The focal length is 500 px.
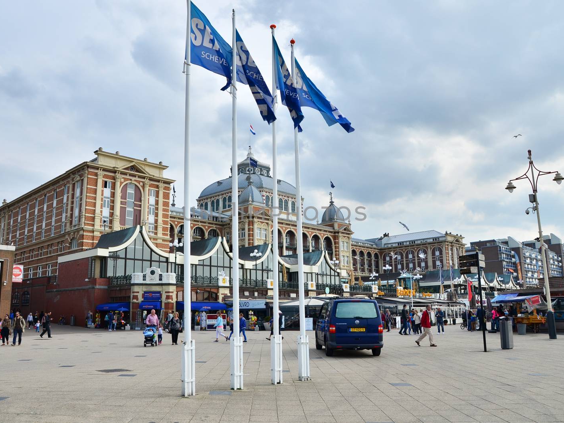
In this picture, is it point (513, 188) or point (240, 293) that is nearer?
point (513, 188)

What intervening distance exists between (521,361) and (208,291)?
37.7 m

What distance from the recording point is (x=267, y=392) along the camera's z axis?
10004 mm

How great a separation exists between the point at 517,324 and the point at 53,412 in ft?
93.4

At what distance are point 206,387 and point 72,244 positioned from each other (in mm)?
51216

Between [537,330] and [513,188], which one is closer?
[513,188]

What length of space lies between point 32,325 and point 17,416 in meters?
45.5

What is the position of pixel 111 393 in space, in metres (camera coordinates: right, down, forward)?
(-3.29, 3.51, 9.50)

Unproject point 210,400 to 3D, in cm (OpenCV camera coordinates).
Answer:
(-131, 345, 903)

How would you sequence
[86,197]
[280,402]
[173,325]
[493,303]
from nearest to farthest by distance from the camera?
[280,402] < [173,325] < [493,303] < [86,197]

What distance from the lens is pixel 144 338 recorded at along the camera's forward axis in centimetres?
2478

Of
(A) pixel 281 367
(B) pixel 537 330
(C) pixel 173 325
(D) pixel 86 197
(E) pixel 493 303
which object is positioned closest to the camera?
(A) pixel 281 367

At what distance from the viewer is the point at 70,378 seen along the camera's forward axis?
1182cm

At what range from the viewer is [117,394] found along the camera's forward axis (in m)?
9.44

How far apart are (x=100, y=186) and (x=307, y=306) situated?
3001 centimetres

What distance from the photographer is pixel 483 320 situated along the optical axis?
728 inches

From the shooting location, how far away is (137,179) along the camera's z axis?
200ft

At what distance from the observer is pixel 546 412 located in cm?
800

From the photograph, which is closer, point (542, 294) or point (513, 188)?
point (513, 188)

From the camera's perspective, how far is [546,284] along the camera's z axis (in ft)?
84.3

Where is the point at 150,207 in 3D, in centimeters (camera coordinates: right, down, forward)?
(-1659, -48, 6239)

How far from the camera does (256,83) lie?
487 inches

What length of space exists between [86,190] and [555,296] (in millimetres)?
46939
